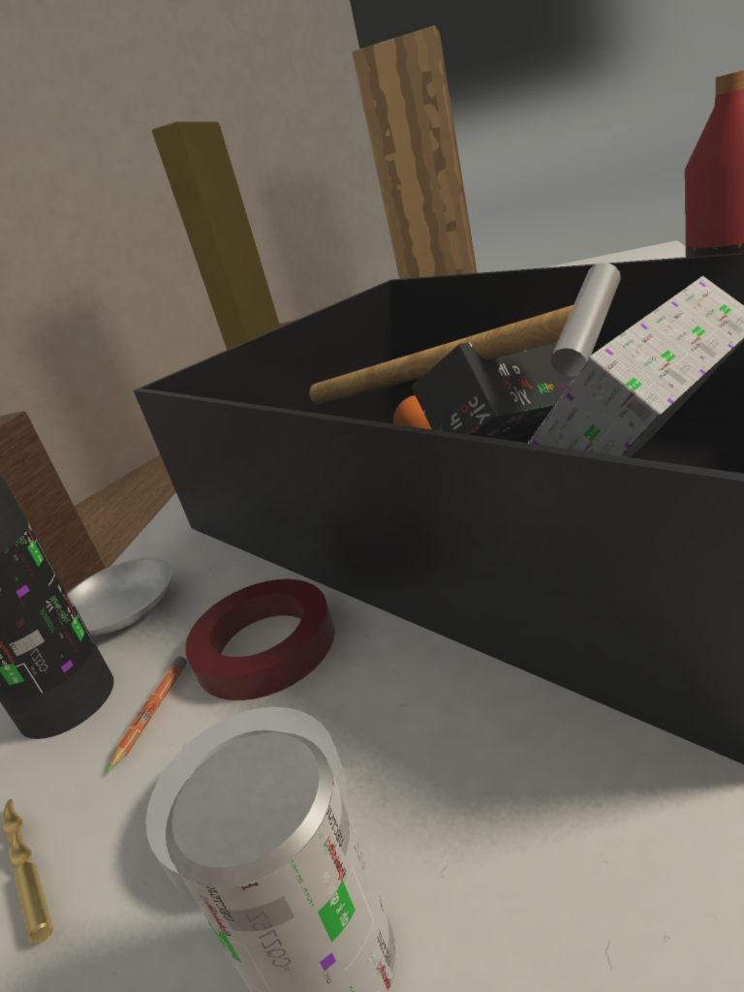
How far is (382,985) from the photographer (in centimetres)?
28.0

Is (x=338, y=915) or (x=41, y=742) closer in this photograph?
(x=338, y=915)

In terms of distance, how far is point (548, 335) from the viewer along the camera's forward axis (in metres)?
0.528

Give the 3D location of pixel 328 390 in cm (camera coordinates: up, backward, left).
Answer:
(11.5, -71.2, 4.7)

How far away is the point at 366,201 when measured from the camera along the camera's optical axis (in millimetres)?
5200

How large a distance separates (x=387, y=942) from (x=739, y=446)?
0.537 meters

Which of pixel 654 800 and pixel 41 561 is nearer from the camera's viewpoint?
pixel 654 800

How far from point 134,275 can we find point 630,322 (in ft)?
11.385

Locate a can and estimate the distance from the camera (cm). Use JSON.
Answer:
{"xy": [281, 869], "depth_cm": 22.4}

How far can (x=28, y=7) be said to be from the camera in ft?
9.952

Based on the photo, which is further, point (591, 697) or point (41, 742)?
point (41, 742)

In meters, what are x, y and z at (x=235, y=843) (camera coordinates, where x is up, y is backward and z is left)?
(-0.123, -0.231, 0.048)

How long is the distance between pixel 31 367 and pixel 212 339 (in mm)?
1164

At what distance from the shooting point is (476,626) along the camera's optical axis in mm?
451

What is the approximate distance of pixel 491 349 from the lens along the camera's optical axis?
1.856 feet

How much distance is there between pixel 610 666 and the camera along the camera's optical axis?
377 mm

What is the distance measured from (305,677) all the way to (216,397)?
0.375m

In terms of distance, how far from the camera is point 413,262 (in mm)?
2833
